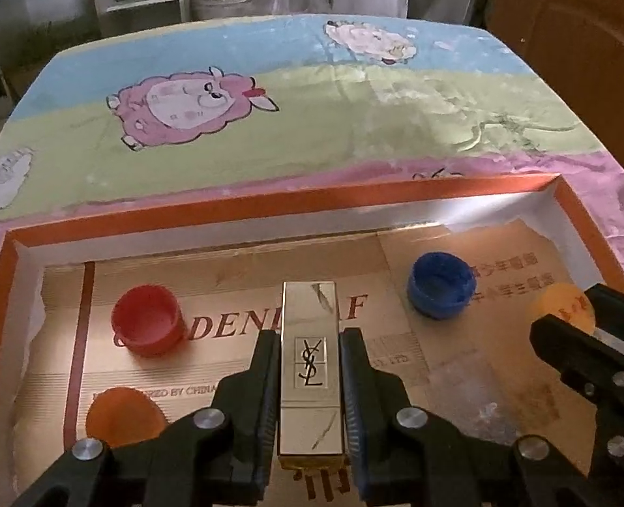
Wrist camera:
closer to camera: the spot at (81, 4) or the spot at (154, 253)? The spot at (154, 253)
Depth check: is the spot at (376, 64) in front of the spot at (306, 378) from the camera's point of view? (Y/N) N
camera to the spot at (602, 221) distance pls Roughly 0.226 meters
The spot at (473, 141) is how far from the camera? Roughly 0.264 meters
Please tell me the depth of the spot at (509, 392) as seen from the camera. Roughly 0.151 meters
